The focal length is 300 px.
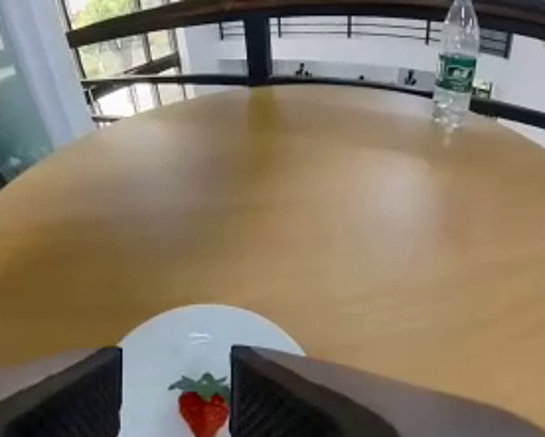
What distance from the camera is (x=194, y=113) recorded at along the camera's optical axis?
60.3 centimetres

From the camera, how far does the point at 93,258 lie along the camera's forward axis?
27.9cm

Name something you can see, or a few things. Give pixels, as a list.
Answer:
- bottle (457,58)

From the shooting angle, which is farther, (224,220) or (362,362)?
(224,220)

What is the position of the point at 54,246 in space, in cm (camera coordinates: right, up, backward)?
(-25.4, -3.8, -28.9)

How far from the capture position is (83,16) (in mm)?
3591

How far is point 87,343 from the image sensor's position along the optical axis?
20.6cm

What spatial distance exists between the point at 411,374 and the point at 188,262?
210mm

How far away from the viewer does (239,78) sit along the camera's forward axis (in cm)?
80.2

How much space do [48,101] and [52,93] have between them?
0.034 m

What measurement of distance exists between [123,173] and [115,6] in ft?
18.583

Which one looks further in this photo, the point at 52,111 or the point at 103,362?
the point at 52,111

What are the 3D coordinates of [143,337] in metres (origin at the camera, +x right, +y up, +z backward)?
(-0.097, -0.096, -0.211)

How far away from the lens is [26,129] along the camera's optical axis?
0.958m

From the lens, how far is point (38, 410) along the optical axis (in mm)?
51

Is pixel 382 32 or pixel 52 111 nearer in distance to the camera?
pixel 52 111

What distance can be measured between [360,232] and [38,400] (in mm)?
304

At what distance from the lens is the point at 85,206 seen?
0.351m
